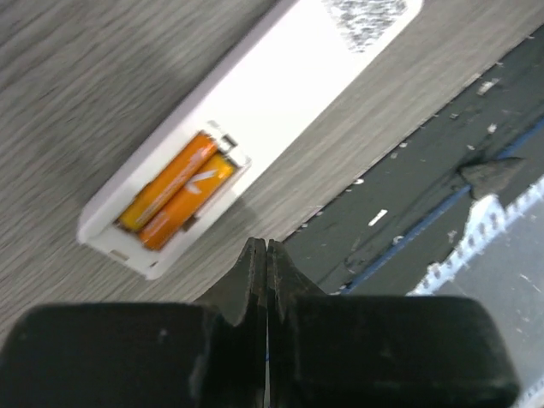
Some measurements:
1. For this image, determine the depth of the spot at pixel [452, 143].
[A] 913 millimeters [B] 193 millimeters [C] 420 millimeters
[B]
2. What's the distance to the spot at pixel [70, 286] from the camera position?
[A] 204 millimeters [B] 138 millimeters
[B]
3. Report the depth value at the spot at pixel [422, 83].
[A] 341 millimeters [B] 166 millimeters [C] 697 millimeters [D] 1425 millimeters
[B]
4. Taking the spot at pixel [426, 212] as the reference, how far behind it is the spot at pixel [520, 282] in depth?
[A] 92 millimeters [B] 144 millimeters
[A]
5. If you measured straight from the spot at pixel [70, 286] to the spot at pixel [452, 143] with a ruler, what would you get?
[A] 208 millimeters [B] 450 millimeters [C] 44 millimeters [D] 96 millimeters
[A]
6. How far do you reckon the spot at pixel [520, 282] is from the spot at pixel [426, 212]?
[A] 80 millimeters [B] 799 millimeters [C] 172 millimeters [D] 371 millimeters
[C]
7. Answer this for the image: the spot at pixel [411, 204] closer to the camera than the spot at pixel [330, 119]?
[A] Yes [B] No
[B]
